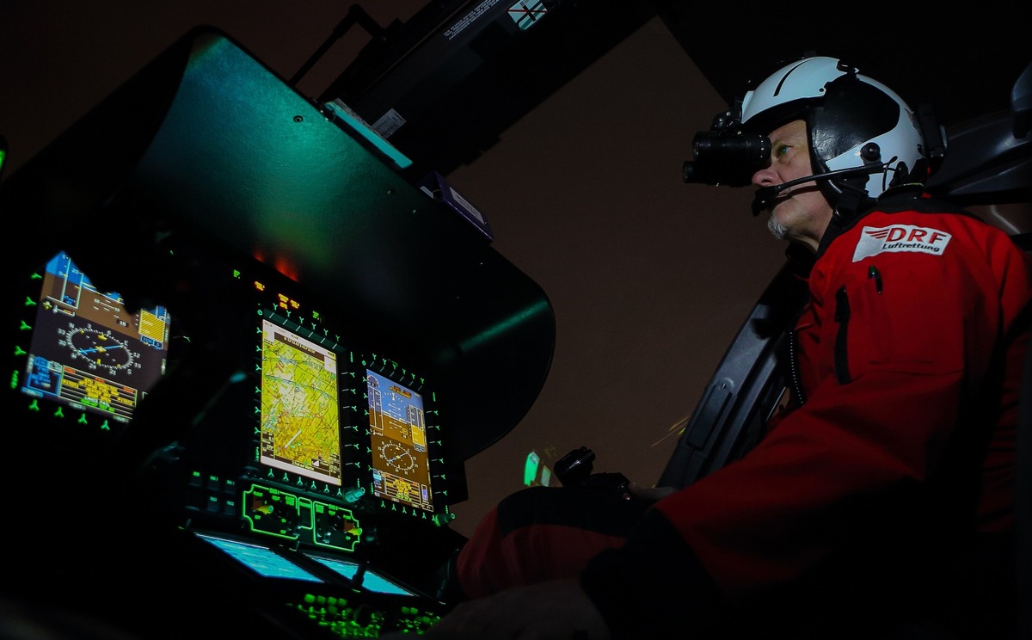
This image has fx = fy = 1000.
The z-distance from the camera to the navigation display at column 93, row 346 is 4.0 ft.
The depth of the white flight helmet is 4.9 ft.
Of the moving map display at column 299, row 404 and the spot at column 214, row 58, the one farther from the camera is the moving map display at column 299, row 404.
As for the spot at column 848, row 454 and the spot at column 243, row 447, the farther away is the spot at column 243, row 447.
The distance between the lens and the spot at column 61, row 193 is 3.4 ft.
